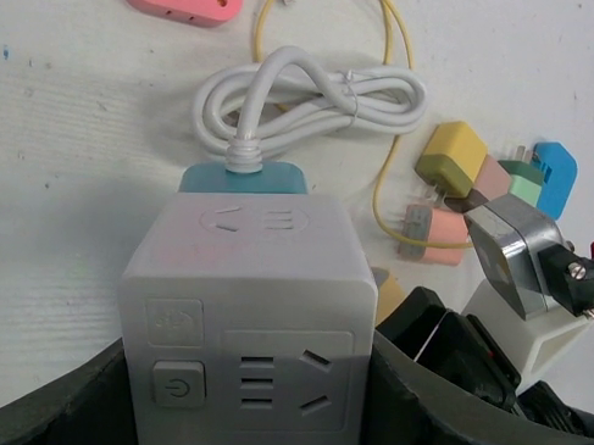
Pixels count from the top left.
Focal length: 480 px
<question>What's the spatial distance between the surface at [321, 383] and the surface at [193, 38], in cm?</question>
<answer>22.1 centimetres</answer>
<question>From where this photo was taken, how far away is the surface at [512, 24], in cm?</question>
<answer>41.1 centimetres</answer>
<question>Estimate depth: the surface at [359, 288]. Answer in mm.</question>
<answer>106 millimetres</answer>
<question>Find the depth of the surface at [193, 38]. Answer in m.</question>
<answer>0.269 metres</answer>
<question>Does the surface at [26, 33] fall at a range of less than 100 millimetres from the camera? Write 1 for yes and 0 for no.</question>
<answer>0</answer>
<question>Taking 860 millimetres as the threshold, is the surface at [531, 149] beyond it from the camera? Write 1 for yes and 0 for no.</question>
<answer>0</answer>
